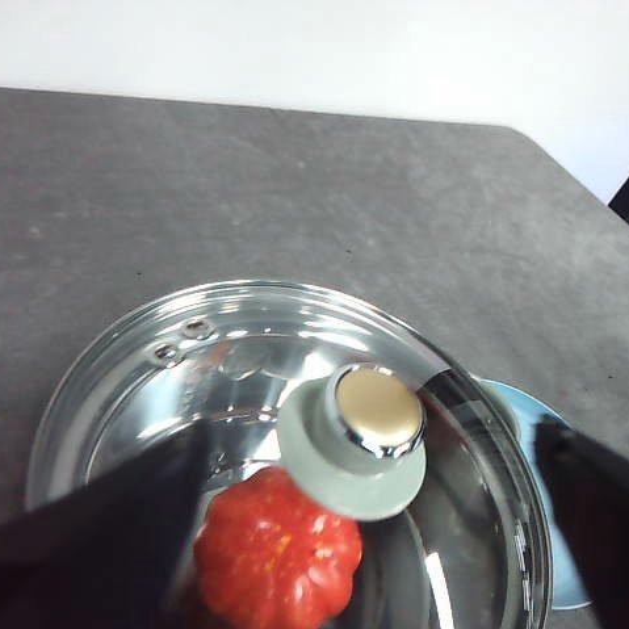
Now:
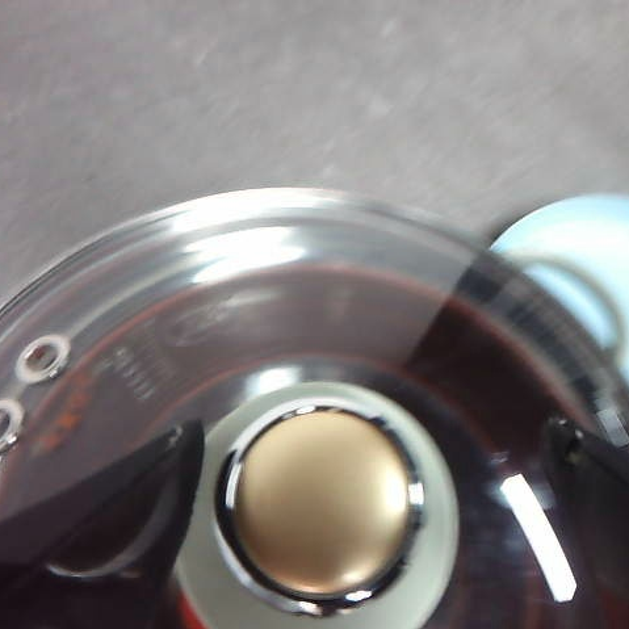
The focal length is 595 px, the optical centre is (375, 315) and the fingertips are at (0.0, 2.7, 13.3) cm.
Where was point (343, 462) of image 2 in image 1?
[390, 394]
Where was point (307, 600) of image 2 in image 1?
[370, 444]
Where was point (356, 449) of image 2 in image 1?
[396, 390]
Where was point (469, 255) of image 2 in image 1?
[444, 364]
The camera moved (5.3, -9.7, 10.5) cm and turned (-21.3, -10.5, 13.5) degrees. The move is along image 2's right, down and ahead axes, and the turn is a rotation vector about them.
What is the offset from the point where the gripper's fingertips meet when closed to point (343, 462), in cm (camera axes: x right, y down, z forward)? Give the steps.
In image 1: (390, 394)
Lens distortion: small
Corrected for the turn = (390, 394) rotated by (21.3, 10.5, -13.5) degrees = (495, 151)
Shift in y = 151 − 462 = -311 px
Pixels from centre = 151 − 315 = -164 px
Depth = (focal length × move down − pixels from centre × move ahead) / shift = (595 × (-9.7) − (-164) × 10.5) / (-311) = (-5771.5 − (-1722)) / (-311) = -4049.5 / (-311) = 13.0 cm
Right of the camera = (x − centre x) × depth / focal length = (343 − 375) × 13.0 / 595 = -0.7 cm
Down from the camera = (y − centre y) × depth / focal length = (462 − 315) × 13.0 / 595 = 3.2 cm
From the fingertips = (right, down, depth) − fingertips = (-0.7, 3.2, 13.0) − (0.0, 2.7, 13.3) = (-0.7, 0.5, -0.3) cm
If I closed now, would that point be between the fingertips? yes
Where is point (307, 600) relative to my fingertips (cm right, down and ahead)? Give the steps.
In image 1: (370, 444)
Lens distortion: small
Corrected for the turn = (370, 444) rotated by (21.3, 10.5, -13.5) degrees = (484, 206)
Shift in y = 206 − 600 = -394 px
Pixels from centre = 206 − 315 = -109 px
Depth = (focal length × move down − pixels from centre × move ahead) / shift = (595 × (-9.7) − (-109) × 10.5) / (-394) = (-5771.5 − (-1144.5)) / (-394) = -4627 / (-394) = 11.7 cm
Right of the camera = (x − centre x) × depth / focal length = (307 − 375) × 11.7 / 595 = -1.3 cm
Down from the camera = (y − centre y) × depth / focal length = (600 − 315) × 11.7 / 595 = 5.6 cm
From the fingertips = (right, down, depth) − fingertips = (-1.3, 5.6, 11.7) − (0.0, 2.7, 13.3) = (-1.3, 2.9, -1.6) cm
If I closed now, would that point be between the fingertips? no
